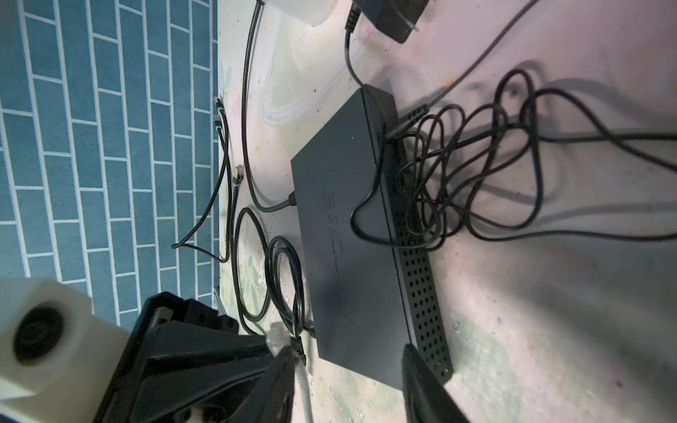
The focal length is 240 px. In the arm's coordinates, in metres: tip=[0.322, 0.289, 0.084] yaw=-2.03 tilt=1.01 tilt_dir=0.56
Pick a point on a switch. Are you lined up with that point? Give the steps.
Switch: pixel (330, 282)
Spot straight below the gripper: (409, 328)
Gap right in the image ~ -0.069 m
Gap up in the image ~ 0.008 m
Image right, in the arm's axes = (cos(yaw), sin(yaw)) = (cos(-2.03), sin(-2.03)) = (-0.443, -0.896)
Image up, in the arm's axes = (-sin(yaw), cos(yaw)) = (0.896, -0.443)
Move = gap right * image right + gap up * image up = -0.069 * (-0.443, -0.896) + 0.008 * (0.896, -0.443) = (0.038, 0.058) m
Target = tip + move = (0.322, 0.289) + (0.038, 0.058) = (0.360, 0.347) m
Distance to move = sqrt(0.038**2 + 0.058**2) = 0.069 m
Lined up (within 0.02 m)? 0.069 >= 0.02, so no
